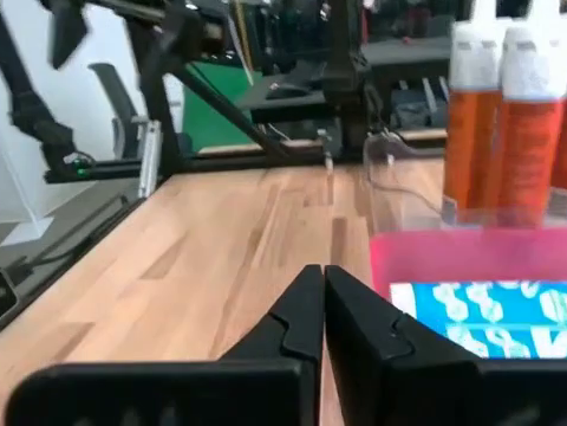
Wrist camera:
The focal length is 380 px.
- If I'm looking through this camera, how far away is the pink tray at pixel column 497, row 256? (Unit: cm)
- 30 centimeters
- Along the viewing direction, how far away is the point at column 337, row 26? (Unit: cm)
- 61 centimeters
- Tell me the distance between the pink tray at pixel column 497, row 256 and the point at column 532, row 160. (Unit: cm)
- 8 centimeters
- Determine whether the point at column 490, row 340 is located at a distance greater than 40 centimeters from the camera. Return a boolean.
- false
